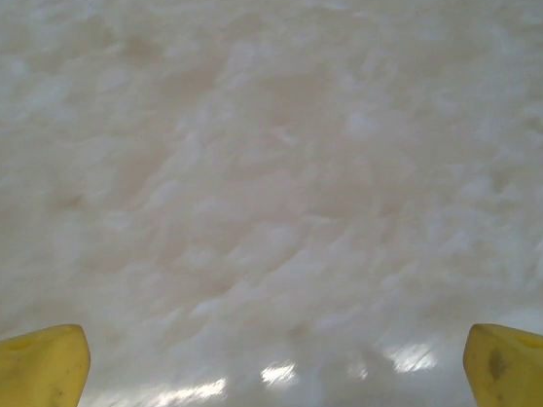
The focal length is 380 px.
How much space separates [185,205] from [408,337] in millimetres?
151

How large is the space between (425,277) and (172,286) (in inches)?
5.69

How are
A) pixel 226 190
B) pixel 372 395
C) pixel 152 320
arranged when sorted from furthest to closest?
pixel 226 190, pixel 152 320, pixel 372 395

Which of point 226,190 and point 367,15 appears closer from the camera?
point 226,190

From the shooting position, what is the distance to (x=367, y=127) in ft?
0.824

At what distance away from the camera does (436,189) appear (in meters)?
0.230

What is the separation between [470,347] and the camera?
0.092m

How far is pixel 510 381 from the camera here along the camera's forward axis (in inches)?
3.04

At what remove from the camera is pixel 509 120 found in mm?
242

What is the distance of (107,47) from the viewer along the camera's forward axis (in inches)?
11.95

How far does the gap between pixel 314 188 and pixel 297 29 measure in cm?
13.3

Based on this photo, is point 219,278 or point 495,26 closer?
point 219,278

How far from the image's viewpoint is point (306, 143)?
0.825 ft

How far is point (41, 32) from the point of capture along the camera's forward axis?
31.8 centimetres

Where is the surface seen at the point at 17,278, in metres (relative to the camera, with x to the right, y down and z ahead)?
(-0.159, 0.047, 0.238)

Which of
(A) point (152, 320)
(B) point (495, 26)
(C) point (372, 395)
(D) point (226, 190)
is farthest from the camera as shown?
(B) point (495, 26)

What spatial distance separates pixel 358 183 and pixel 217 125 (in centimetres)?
10.4

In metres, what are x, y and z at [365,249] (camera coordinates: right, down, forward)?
(0.054, 0.027, 0.221)

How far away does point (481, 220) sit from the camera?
8.66 inches

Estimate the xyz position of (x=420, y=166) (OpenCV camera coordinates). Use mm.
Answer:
(93, -23, 237)

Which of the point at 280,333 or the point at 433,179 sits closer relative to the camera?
the point at 280,333

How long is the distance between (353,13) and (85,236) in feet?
0.822

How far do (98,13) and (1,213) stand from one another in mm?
182
